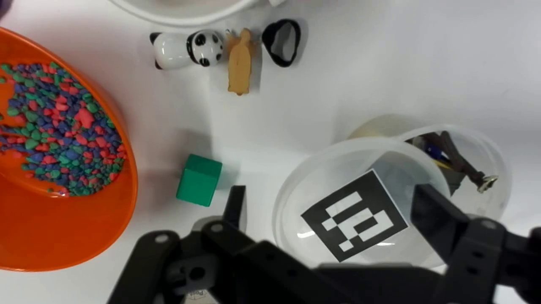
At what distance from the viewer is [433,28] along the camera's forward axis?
0.792 feet

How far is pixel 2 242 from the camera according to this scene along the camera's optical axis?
0.809 ft

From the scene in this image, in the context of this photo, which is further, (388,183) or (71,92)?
(71,92)

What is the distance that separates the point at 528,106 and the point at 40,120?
404 millimetres

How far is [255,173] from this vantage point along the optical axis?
0.282m

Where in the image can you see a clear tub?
(486, 164)

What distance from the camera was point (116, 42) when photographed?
0.238m

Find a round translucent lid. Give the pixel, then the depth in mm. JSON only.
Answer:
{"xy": [291, 210], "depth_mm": 219}

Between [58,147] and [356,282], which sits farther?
[58,147]

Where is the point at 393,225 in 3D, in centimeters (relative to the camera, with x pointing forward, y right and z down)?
(22.2, 8.6, 5.1)

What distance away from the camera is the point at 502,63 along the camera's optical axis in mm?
251

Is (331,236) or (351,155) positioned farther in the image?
(331,236)

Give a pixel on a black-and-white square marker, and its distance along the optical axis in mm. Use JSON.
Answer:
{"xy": [310, 215], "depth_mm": 219}

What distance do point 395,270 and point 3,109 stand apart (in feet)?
0.990

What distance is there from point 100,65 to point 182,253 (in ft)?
0.652

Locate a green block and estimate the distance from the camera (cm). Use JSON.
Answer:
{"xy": [198, 181], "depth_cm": 24.9}

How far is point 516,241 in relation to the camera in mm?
113

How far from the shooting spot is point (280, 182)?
0.287m

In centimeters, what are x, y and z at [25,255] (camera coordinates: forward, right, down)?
(24.7, -19.7, 8.0)

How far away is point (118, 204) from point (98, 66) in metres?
0.110

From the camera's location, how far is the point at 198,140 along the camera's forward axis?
10.53 inches
